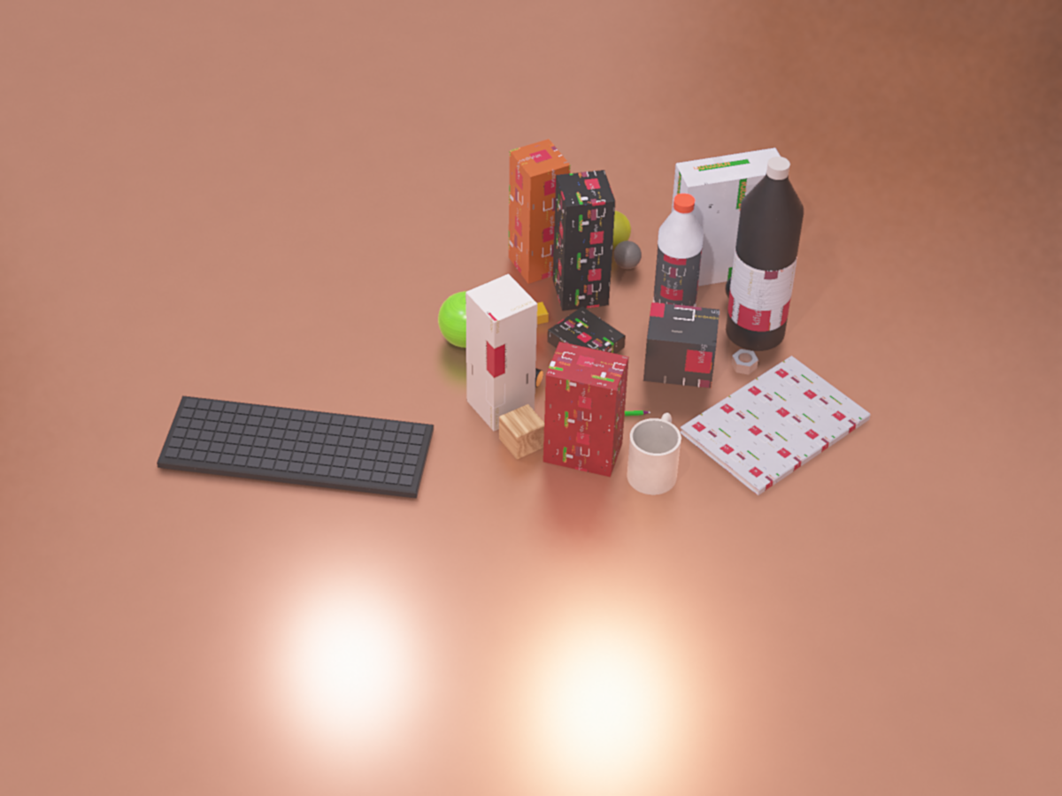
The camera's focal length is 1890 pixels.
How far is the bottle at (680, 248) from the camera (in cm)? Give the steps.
Physical size ≈ 6.2 cm
Edge pixels: (658, 246), (701, 251)
Apparent size = √((701 - 658)² + (251 - 246)²) = 43 px
Depth = focal length × physical size / apparent size = 1890 × 6.2 / 43 = 272.5 cm
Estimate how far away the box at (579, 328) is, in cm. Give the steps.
Physical size ≈ 9.6 cm
Edge pixels: (553, 326), (619, 332)
Apparent size = √((619 - 553)² + (332 - 326)²) = 66 px
Depth = focal length × physical size / apparent size = 1890 × 9.6 / 66 = 274.9 cm
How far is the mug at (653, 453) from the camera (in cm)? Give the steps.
Physical size ≈ 10.1 cm
Edge pixels: (650, 494), (656, 419)
Apparent size = √((656 - 650)² + (494 - 419)²) = 75 px
Depth = focal length × physical size / apparent size = 1890 × 10.1 / 75 = 254.5 cm
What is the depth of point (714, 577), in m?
2.450
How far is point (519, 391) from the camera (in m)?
2.603
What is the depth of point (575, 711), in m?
2.298
